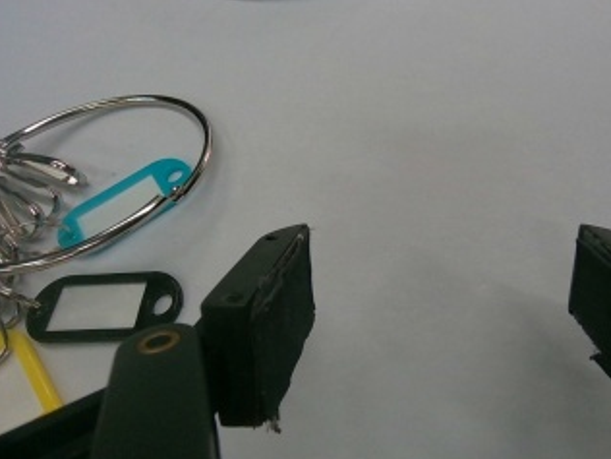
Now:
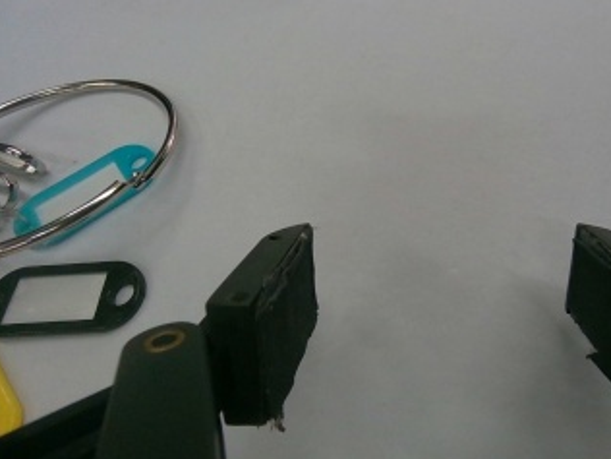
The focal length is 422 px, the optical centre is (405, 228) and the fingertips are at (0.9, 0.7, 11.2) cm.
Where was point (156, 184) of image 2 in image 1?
[192, 198]
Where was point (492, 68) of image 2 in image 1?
[513, 84]
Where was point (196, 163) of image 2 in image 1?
[230, 177]
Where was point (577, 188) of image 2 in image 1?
[588, 197]
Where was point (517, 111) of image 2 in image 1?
[535, 125]
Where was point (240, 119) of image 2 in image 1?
[272, 134]
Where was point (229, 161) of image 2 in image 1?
[262, 176]
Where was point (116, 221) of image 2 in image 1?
[155, 233]
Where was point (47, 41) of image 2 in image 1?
[88, 57]
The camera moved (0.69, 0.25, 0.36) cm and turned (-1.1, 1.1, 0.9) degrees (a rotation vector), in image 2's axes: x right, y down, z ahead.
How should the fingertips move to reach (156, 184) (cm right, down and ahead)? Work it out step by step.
Same point in image 1: (192, 198)
Lens distortion: small
Corrected for the turn = (192, 198) rotated by (1.1, -1.1, -0.9) degrees = (181, 193)
Disparity in x = 181 - 156 = 25 px
Pixels from centre = 181 - 405 = -224 px
Depth = (focal length × move right - pixels from centre × move ahead) / disparity = (422 × 0.69 - (-224) × 0.36) / 25 = (291.18 - (-80.64)) / 25 = 371.82 / 25 = 14.9 cm
Right of the camera = (x - centre x) × depth / focal length = (156 - 405) × 14.9 / 422 = -8.8 cm
Down from the camera = (y - centre y) × depth / focal length = (184 - 228) × 14.9 / 422 = -1.6 cm
From the fingertips = (right, down, depth) - fingertips = (-8.8, -1.6, 14.9) - (0.9, 0.7, 11.2) = (-9.7, -2.3, 3.7) cm
Between the fingers? no
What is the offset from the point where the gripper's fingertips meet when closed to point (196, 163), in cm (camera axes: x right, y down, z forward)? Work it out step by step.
Same point in image 1: (230, 177)
Lens distortion: small
Corrected for the turn = (230, 177) rotated by (1.1, -1.1, -0.9) degrees = (219, 171)
Disparity in x = 219 - 196 = 23 px
Pixels from centre = 219 - 405 = -186 px
Depth = (focal length × move right - pixels from centre × move ahead) / disparity = (422 × 0.69 - (-186) × 0.36) / 23 = (291.18 - (-66.96)) / 23 = 358.14 / 23 = 15.6 cm
Right of the camera = (x - centre x) × depth / focal length = (196 - 405) × 15.6 / 422 = -7.7 cm
Down from the camera = (y - centre y) × depth / focal length = (163 - 228) × 15.6 / 422 = -2.4 cm
From the fingertips = (right, down, depth) - fingertips = (-7.7, -2.4, 15.6) - (0.9, 0.7, 11.2) = (-8.6, -3.1, 4.4) cm
Between the fingers? no
